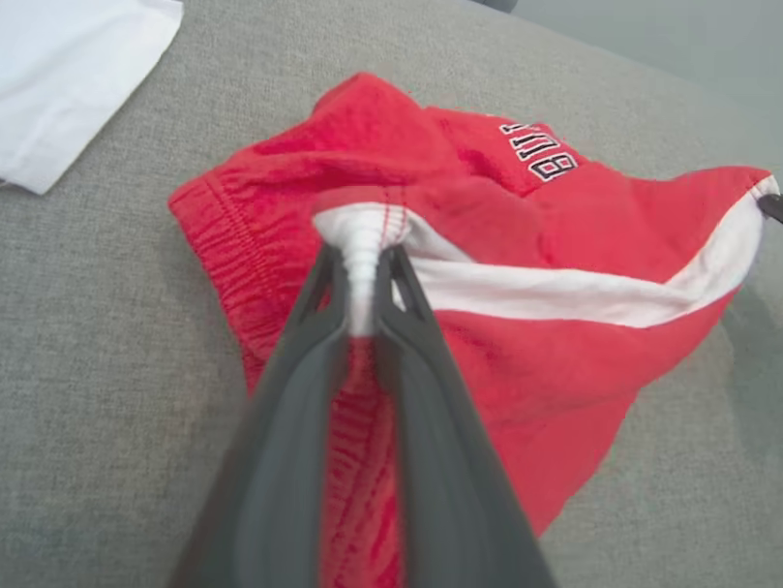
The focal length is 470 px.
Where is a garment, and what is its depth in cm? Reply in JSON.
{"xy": [606, 299], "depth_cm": 16.2}
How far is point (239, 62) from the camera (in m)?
0.24
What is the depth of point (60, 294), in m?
0.16
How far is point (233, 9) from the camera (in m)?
0.26
